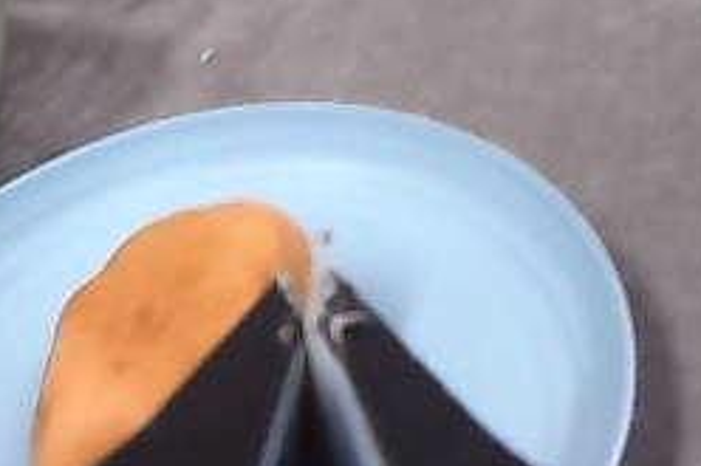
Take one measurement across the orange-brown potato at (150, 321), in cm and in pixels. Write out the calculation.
Real span ≈ 7.2 cm
Edge pixels: (38, 411), (283, 215)
Span in the image = √((283 - 38)² + (411 - 215)²) = 314 px
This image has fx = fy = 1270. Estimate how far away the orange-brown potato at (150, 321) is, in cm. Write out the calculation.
Depth = focal length · real span / span in the image = 1270 · 7.2 / 314 = 29.1 cm
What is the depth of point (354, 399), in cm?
10.1
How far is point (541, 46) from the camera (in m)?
0.437
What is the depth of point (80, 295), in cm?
28.7
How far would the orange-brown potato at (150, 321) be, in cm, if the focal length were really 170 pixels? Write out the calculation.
Depth = focal length · real span / span in the image = 170 · 7.2 / 314 = 3.9 cm
